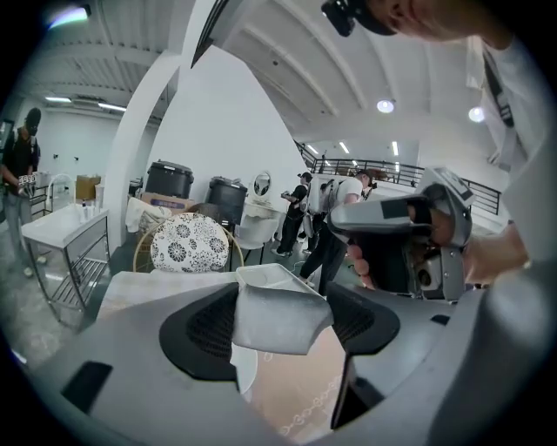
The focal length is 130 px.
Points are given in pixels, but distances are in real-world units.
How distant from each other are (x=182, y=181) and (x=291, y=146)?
9.015 ft

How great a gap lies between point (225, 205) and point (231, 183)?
0.318 meters

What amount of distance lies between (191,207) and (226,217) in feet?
1.628

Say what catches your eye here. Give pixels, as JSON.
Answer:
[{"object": "plate", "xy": [246, 372]}]

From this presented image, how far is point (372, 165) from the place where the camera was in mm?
4773

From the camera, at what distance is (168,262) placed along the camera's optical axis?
502 millimetres

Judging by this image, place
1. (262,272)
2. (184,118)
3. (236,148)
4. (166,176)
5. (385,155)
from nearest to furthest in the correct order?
1. (262,272)
2. (166,176)
3. (184,118)
4. (236,148)
5. (385,155)

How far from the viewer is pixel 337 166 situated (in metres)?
5.643

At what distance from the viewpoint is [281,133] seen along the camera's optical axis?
2.818 meters

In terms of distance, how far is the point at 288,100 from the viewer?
5026 mm

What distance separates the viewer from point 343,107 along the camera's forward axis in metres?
4.589

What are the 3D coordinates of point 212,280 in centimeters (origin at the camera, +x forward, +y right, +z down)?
(37.7, -21.9, 19.1)

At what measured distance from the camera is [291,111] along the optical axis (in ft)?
19.006

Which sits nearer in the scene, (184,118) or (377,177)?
(184,118)

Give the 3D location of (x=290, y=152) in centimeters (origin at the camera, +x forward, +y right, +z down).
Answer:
(316.4, 25.1, -176.2)

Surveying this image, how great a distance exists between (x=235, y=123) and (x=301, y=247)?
3313 mm

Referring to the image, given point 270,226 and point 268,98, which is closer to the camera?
point 270,226

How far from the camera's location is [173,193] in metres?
1.299
